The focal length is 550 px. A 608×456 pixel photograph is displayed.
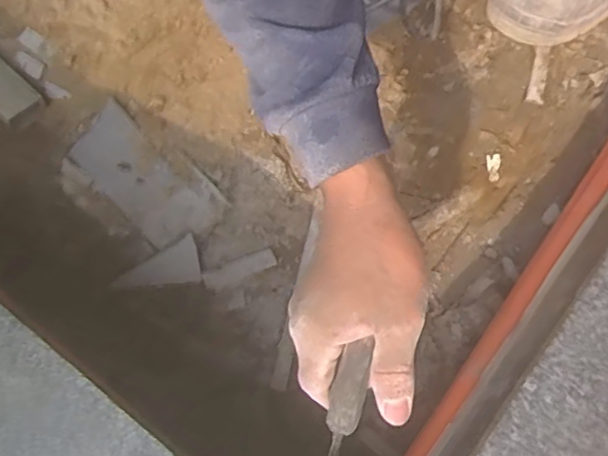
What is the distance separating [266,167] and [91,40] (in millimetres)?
207

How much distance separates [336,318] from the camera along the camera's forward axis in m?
0.297

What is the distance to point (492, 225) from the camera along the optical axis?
495 mm

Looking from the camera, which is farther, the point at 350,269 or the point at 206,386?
the point at 206,386

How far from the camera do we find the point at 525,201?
49.1 cm

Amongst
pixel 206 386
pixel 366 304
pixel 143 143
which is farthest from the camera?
pixel 143 143

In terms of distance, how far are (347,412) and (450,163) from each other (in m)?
0.291

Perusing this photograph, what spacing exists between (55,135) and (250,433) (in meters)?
0.334

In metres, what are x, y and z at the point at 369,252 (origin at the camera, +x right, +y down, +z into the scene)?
(0.035, 0.013, 0.294)

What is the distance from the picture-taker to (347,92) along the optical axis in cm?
29.4

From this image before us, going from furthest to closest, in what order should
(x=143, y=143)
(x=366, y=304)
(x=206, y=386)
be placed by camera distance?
(x=143, y=143) > (x=206, y=386) > (x=366, y=304)

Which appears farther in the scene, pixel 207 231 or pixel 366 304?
pixel 207 231

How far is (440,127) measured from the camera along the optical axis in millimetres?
538

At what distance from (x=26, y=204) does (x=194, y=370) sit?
21.6 cm

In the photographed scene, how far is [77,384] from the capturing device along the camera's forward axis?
31.6 centimetres

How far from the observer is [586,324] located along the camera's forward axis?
32.0 cm

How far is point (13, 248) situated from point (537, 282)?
441mm

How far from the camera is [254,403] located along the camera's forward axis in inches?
19.06

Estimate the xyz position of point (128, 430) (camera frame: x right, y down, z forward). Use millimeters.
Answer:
(-98, 113, 309)

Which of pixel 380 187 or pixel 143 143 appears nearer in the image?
pixel 380 187

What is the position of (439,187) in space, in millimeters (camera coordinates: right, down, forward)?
(128, -38, 525)

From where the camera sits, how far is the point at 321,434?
47.2 centimetres
